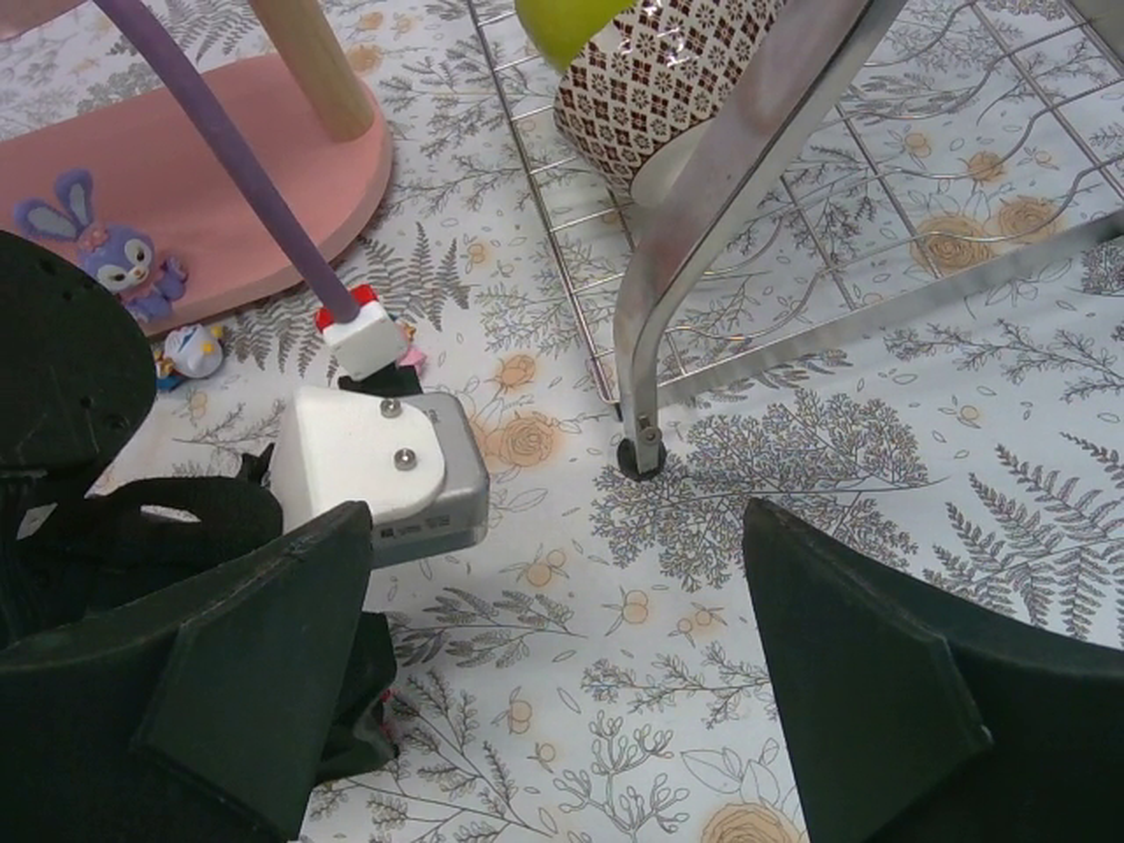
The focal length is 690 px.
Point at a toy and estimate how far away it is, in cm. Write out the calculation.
Pixel: (115, 253)
Opposite edges: (59, 205), (170, 316)
Size in pixels = sqrt((170 - 59)**2 + (316 - 205)**2) = 157 px
Real size ~ 7.3 cm
Distance from the camera = focal length * real size / size in pixels = 690 * 7.3 / 157 = 32.1 cm
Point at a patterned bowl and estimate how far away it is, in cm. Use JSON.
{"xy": [638, 100], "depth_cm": 27.3}
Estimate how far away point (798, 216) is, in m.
0.37
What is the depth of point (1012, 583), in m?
0.29
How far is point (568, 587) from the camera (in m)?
0.32
